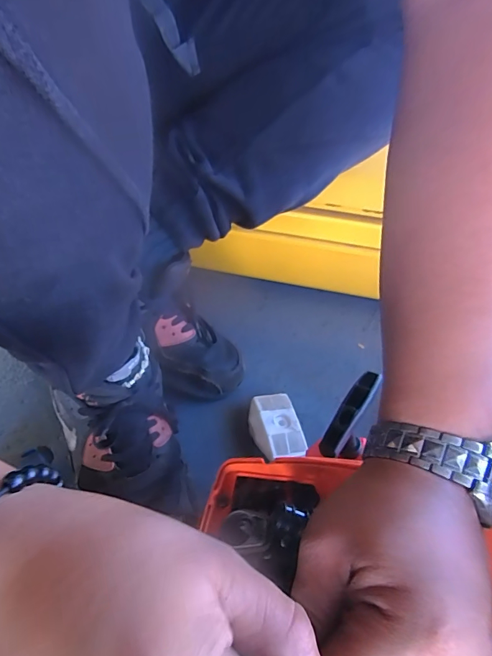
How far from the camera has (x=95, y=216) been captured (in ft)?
0.62

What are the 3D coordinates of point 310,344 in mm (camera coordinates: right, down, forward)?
(88, 28, 582)

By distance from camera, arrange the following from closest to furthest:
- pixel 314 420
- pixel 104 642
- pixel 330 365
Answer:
pixel 104 642 → pixel 314 420 → pixel 330 365

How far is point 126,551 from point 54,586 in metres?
0.02

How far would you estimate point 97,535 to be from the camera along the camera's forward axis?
0.11 meters

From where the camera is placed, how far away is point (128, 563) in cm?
10.0

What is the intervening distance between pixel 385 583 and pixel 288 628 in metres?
0.05

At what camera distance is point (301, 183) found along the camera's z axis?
1.374ft

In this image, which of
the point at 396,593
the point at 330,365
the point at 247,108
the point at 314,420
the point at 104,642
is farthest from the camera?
the point at 330,365

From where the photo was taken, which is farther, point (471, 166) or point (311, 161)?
point (311, 161)

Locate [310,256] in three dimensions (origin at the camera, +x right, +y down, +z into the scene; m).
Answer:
(0.084, -0.091, 0.580)

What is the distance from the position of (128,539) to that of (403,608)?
0.336 ft

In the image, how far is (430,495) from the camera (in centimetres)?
17.0

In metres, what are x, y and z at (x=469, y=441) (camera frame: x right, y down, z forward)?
(0.096, 0.050, 0.180)

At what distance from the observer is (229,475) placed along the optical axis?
0.30 m

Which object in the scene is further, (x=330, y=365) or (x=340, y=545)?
(x=330, y=365)

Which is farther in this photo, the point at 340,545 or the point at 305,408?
the point at 305,408

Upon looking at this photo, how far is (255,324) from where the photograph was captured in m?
0.60

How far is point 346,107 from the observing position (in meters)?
0.38

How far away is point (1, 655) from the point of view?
0.09 m

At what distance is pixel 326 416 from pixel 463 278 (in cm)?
34.2

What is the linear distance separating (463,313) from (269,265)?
46.3 cm

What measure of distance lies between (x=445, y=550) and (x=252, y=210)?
33.8 centimetres
